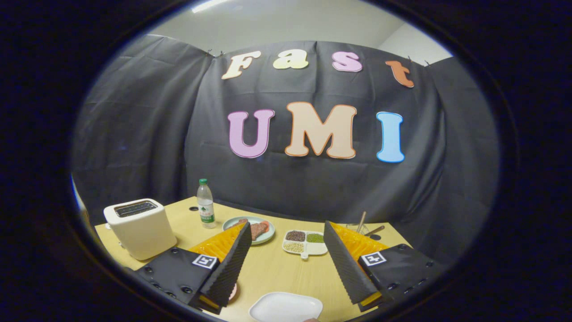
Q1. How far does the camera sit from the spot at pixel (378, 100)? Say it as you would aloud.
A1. six hundred twenty-seven millimetres

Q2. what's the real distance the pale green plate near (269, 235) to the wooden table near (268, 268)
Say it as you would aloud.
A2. one hundred seventy-two millimetres

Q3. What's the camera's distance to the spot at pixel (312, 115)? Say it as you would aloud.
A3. six hundred eighty-four millimetres

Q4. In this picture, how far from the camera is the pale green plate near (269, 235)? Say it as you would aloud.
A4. four hundred ninety millimetres

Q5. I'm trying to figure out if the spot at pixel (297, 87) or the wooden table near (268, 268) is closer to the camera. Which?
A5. the wooden table near (268, 268)

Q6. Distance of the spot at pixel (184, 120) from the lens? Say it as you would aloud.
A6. seven hundred seventy-nine millimetres

